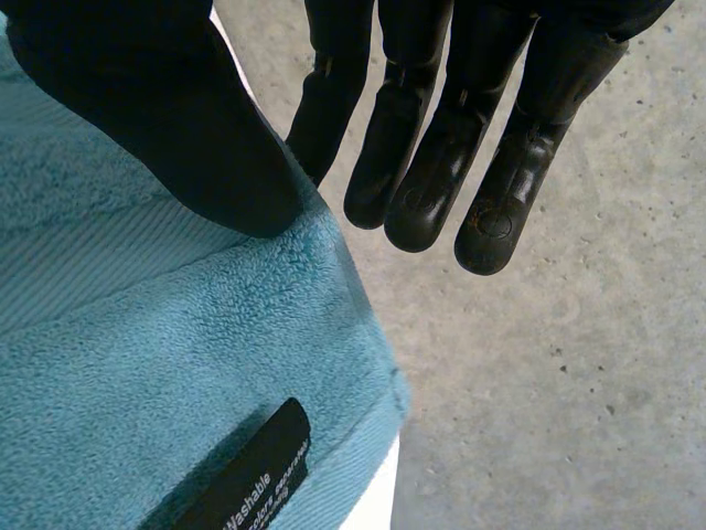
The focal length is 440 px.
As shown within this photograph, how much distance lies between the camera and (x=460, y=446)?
0.553 meters

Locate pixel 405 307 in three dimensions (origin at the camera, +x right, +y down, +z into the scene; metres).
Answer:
(0.068, 0.056, 0.525)

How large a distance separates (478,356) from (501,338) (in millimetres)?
35

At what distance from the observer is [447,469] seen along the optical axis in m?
0.564

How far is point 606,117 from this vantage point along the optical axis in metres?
0.440

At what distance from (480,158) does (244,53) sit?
0.290m

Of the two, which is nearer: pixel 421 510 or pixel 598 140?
pixel 598 140

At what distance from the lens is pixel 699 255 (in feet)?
1.485

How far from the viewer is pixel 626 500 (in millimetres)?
528

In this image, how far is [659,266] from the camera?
0.462 meters

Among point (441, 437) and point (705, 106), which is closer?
point (705, 106)

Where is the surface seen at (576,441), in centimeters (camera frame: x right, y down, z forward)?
(27.6, 21.8, 52.3)

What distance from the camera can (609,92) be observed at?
0.435 m

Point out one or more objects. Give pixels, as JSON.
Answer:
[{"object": "black care label", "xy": [248, 469]}]

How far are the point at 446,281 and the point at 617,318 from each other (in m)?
0.193

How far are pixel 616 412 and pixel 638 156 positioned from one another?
29.3 cm

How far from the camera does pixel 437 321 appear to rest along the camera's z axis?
52.2 centimetres
